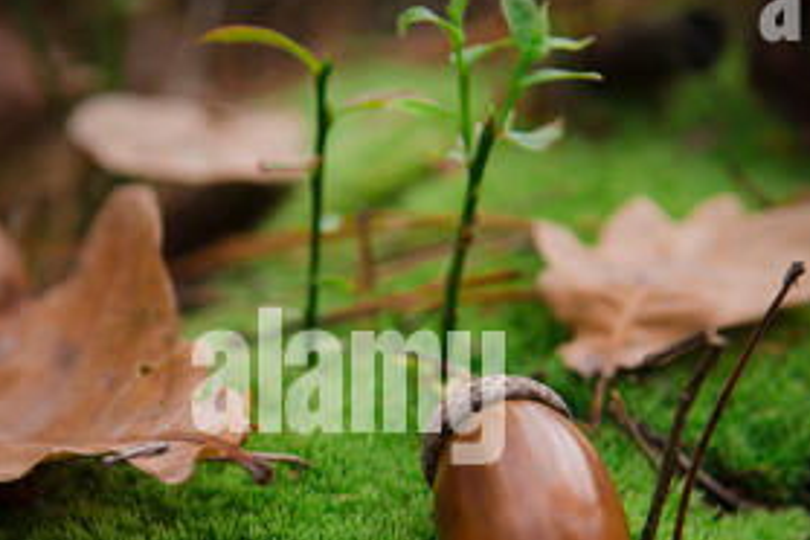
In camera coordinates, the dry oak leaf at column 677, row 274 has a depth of 16.3 centimetres.
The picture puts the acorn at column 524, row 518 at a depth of 11.3 centimetres.
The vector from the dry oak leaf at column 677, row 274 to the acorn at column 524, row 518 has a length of 6.5 centimetres.
